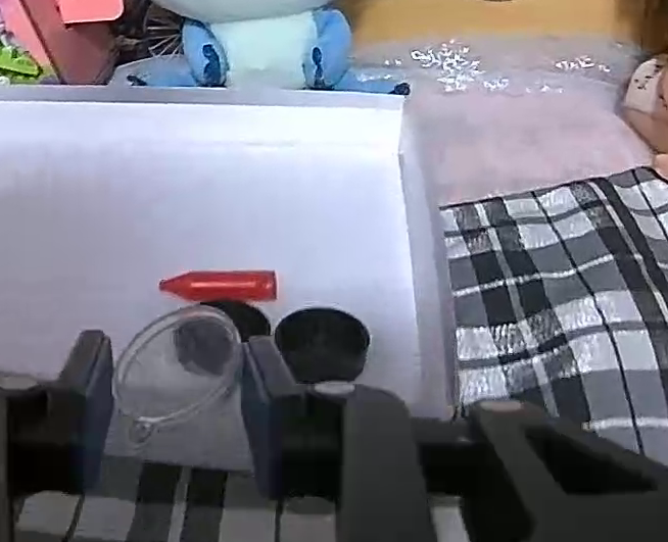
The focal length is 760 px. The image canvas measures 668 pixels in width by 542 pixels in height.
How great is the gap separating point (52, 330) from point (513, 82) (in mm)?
337

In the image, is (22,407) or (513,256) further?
(513,256)

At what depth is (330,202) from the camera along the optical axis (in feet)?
1.190

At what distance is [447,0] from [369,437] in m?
0.450

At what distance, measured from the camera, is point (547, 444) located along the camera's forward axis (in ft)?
0.286

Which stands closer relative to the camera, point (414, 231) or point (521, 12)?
point (414, 231)

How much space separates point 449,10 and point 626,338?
291 millimetres

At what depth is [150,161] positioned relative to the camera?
0.383m

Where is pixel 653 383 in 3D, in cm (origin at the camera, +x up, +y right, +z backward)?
(-4.3, 11.9, -26.3)

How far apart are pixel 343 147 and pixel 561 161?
12.5 cm

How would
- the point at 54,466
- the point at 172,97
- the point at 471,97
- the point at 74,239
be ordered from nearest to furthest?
the point at 54,466, the point at 74,239, the point at 172,97, the point at 471,97

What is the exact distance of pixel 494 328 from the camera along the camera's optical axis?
0.970 feet

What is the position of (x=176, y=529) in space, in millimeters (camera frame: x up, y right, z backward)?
(-77, -43, -212)

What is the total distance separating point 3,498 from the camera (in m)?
0.066

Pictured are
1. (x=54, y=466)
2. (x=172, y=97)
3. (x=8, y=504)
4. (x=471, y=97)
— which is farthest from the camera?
(x=471, y=97)

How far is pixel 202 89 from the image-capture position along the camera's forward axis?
39.5 centimetres

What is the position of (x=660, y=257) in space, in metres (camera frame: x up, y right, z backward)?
(0.002, 0.150, -0.326)

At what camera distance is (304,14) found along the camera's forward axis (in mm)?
399

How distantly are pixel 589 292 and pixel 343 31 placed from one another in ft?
0.676

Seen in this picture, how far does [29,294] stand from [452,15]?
0.336 metres

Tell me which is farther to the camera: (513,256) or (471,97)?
(471,97)

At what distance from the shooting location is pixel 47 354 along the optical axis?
26.7 centimetres

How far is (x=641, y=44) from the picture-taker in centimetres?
49.2
